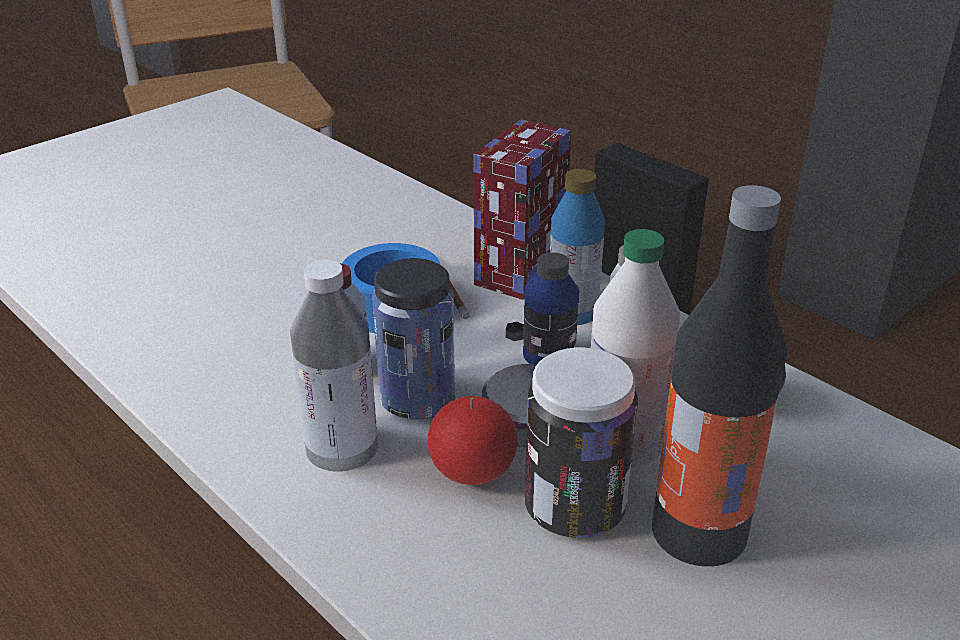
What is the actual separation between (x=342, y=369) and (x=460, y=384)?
0.186m

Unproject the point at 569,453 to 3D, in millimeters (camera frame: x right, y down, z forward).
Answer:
(67, 99, 741)

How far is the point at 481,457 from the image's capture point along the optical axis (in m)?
0.806

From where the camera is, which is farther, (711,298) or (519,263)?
(519,263)

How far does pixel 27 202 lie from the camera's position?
4.191 ft

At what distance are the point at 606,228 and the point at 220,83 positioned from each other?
1.027 m

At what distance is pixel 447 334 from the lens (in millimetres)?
878

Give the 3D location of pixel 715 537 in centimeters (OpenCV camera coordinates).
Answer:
(17.8, 16.5, 75.4)

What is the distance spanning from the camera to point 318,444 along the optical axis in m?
0.849

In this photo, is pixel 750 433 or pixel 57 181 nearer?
pixel 750 433

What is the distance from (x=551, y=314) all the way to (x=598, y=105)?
2745mm

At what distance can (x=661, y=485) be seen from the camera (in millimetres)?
765

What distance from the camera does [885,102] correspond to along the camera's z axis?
2.102m

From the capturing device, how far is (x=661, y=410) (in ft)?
2.690

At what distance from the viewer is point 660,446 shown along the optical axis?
849 mm

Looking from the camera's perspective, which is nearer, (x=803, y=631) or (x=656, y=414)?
(x=803, y=631)

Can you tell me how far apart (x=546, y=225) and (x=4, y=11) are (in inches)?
167.57
